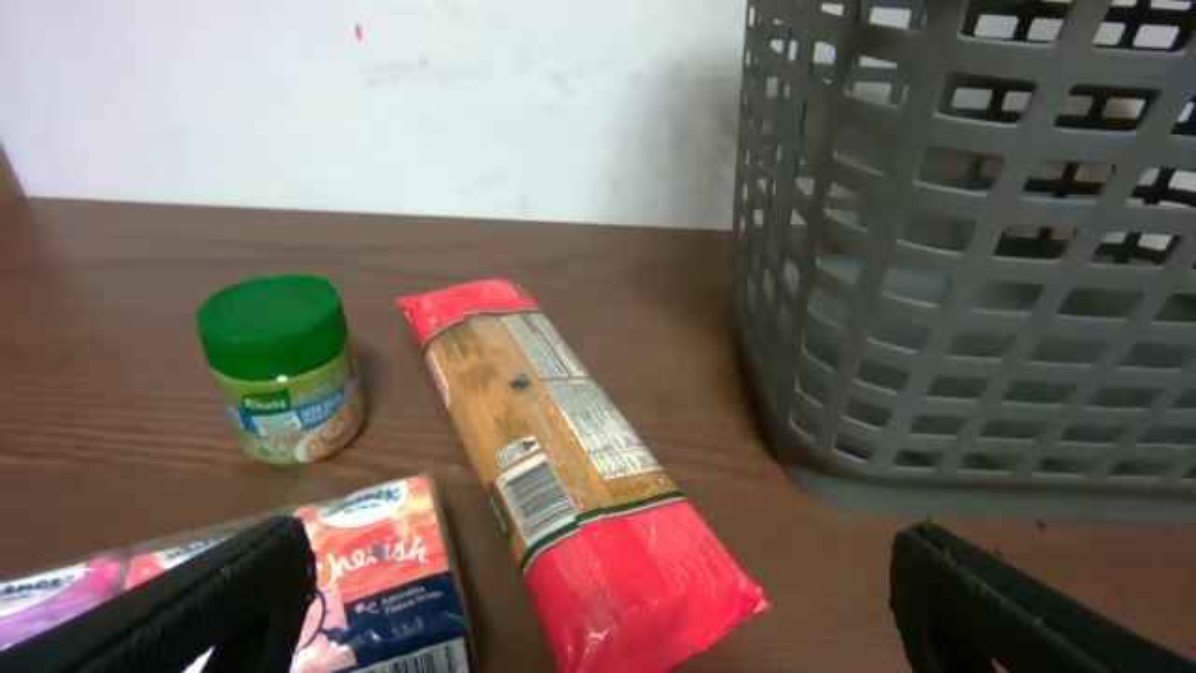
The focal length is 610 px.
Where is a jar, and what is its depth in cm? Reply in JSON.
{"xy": [271, 318], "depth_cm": 29.0}
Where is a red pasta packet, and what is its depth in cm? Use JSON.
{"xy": [641, 587], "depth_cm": 23.9}
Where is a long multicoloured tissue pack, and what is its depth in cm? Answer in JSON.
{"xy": [387, 619], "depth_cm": 20.1}
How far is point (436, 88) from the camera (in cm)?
55.0
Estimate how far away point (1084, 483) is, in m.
0.29
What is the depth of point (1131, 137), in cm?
18.7
